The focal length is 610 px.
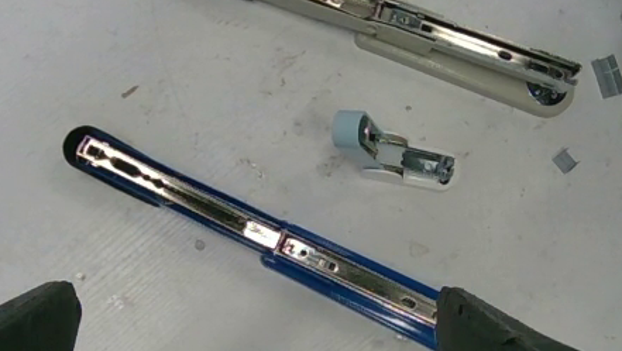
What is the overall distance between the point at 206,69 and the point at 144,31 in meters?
0.048

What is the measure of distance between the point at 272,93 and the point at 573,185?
215 millimetres

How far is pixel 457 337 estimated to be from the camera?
5.21 inches

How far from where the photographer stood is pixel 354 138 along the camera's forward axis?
341 mm

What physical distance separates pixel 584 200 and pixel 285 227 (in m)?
0.210

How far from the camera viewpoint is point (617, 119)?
0.441 metres

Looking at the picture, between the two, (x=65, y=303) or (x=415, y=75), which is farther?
(x=415, y=75)

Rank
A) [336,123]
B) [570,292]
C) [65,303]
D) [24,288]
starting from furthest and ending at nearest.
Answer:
1. [570,292]
2. [24,288]
3. [336,123]
4. [65,303]

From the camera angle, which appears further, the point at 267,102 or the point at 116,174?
the point at 267,102

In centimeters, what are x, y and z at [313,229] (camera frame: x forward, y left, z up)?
(40.1, -0.1, -3.6)

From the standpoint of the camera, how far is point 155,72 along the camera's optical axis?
404 mm

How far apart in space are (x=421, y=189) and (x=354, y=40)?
110mm

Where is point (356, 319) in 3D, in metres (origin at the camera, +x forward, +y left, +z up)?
(0.394, -0.029, -0.094)

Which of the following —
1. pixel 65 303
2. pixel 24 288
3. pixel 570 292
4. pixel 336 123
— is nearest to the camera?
pixel 65 303

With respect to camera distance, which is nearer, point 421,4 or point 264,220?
point 264,220

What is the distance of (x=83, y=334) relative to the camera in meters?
0.370

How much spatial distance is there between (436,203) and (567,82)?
0.370 ft

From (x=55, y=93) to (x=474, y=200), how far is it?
0.286 m

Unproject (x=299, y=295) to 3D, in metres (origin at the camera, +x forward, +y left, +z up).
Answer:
(0.392, 0.008, -0.078)

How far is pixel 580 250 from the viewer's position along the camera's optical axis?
0.422 metres

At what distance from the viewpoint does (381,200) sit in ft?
1.343

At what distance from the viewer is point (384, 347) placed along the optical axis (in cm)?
39.4

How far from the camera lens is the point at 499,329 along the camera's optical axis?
110mm
